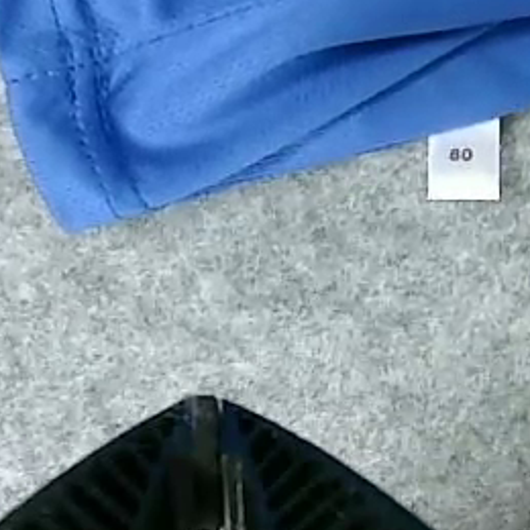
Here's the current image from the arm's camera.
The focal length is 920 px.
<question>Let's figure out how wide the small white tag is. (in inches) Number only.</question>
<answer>0.6</answer>
